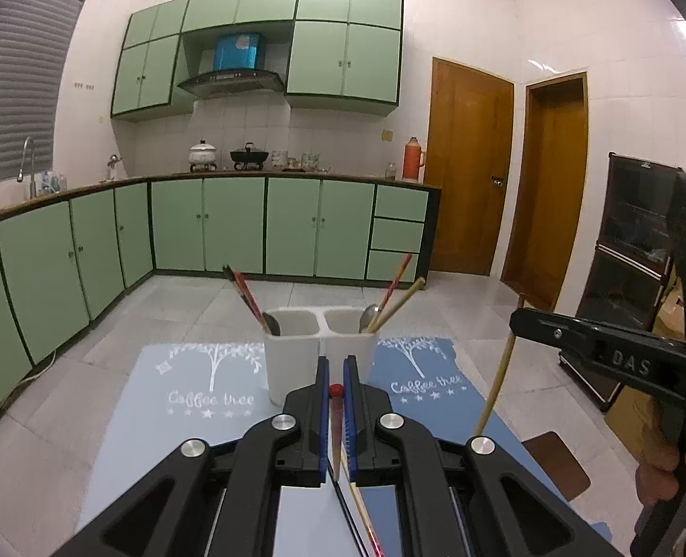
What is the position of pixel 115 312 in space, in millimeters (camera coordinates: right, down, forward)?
(-1427, 198, 1433)

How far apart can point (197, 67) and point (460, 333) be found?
9.824ft

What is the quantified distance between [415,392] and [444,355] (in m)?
0.135

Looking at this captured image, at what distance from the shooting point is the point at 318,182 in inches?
74.19

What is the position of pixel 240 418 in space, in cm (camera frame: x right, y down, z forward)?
(-13.7, 18.8, 34.6)

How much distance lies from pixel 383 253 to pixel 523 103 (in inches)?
83.89

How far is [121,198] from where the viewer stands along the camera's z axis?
146.3 cm

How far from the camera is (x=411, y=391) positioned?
1.426ft

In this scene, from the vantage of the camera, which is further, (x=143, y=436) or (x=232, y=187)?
(x=232, y=187)

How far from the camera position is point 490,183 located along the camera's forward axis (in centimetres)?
247.0

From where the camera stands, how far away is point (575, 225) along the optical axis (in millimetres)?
1795

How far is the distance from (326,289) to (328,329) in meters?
1.704

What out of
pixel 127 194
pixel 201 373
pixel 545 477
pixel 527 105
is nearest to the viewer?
pixel 545 477

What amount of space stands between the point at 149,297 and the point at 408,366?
72.62 inches

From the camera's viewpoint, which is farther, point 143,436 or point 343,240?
point 343,240

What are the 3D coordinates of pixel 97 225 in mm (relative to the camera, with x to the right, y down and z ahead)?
(-1412, -324, 1232)

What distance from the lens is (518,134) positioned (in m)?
2.233

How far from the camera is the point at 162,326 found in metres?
1.384

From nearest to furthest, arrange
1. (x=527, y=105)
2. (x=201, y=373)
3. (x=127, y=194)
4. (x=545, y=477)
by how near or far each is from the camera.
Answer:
1. (x=545, y=477)
2. (x=201, y=373)
3. (x=127, y=194)
4. (x=527, y=105)

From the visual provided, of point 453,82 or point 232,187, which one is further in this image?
point 453,82

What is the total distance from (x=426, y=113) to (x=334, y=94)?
93.2cm

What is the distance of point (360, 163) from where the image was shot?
92.93 inches

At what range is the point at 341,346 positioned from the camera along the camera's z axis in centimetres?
36.0
